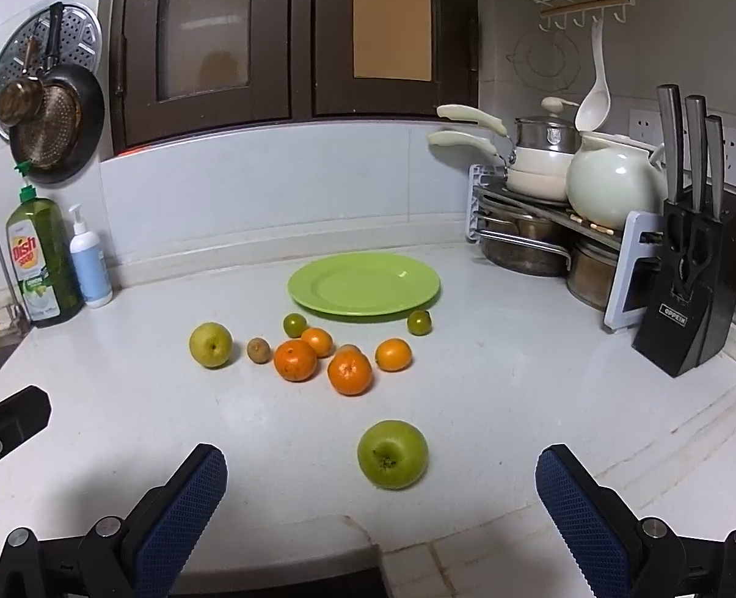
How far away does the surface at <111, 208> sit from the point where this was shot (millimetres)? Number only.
576
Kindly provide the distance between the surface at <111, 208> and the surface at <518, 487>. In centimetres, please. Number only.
75.5
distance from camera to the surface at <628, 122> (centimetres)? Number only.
51.5
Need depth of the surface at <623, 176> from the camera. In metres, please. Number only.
0.384
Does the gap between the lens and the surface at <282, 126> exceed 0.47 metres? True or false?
True
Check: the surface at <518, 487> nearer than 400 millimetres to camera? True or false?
True
